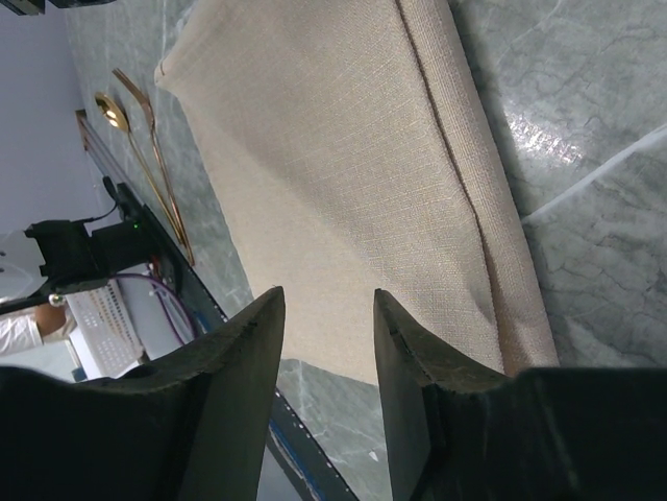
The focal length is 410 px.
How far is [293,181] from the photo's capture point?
0.823 ft

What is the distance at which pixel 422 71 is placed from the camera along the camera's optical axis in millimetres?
158

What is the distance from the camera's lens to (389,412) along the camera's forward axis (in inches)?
4.09

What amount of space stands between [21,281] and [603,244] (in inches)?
20.99

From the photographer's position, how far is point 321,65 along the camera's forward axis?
0.20m

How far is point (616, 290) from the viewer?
13.0 cm

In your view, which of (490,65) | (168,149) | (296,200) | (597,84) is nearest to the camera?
(597,84)

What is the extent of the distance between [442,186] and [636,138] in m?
0.07

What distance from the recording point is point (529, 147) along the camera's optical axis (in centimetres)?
13.7

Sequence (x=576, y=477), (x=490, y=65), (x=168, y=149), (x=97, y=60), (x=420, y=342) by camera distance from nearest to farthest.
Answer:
(x=576, y=477) < (x=420, y=342) < (x=490, y=65) < (x=168, y=149) < (x=97, y=60)

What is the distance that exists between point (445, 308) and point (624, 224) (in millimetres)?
84

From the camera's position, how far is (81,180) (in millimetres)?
765

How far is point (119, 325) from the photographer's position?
0.98 metres

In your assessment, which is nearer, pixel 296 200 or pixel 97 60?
pixel 296 200

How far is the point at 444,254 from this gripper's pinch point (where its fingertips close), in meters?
0.06

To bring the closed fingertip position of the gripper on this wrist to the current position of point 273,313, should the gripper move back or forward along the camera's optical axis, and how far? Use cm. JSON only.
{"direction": "back", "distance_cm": 1.9}

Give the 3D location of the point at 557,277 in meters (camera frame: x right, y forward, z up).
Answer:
(0.076, 0.144, -0.010)

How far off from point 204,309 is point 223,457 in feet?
1.42

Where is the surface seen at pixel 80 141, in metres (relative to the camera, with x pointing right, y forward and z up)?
(-0.462, 0.719, 0.189)

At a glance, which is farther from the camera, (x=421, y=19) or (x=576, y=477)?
(x=421, y=19)

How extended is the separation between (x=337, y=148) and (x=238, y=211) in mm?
134

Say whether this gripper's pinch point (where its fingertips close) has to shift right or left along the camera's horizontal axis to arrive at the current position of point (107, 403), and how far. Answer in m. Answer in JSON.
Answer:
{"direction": "left", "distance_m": 0.020}

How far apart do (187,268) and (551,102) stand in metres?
0.45

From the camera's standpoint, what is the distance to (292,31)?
20.9cm

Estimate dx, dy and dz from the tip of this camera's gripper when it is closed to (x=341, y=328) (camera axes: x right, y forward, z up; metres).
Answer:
(0.005, 0.115, -0.033)

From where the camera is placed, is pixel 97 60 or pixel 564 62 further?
pixel 97 60

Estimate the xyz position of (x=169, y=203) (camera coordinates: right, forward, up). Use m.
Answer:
(-0.196, 0.464, 0.051)
